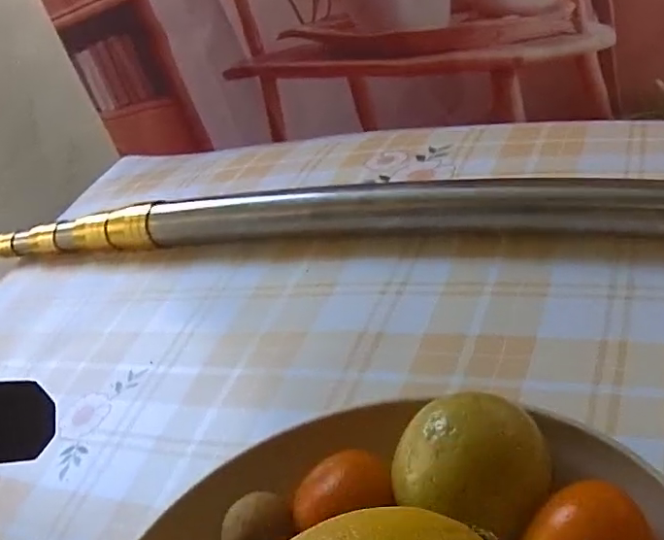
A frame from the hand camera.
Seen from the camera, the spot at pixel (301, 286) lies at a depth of 15 inches.
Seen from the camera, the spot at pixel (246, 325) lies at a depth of 14 inches.
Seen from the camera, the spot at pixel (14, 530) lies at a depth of 12 inches.
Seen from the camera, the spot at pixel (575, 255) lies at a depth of 13 inches.
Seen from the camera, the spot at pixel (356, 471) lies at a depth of 8 inches.
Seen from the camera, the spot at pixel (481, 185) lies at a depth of 13 inches.
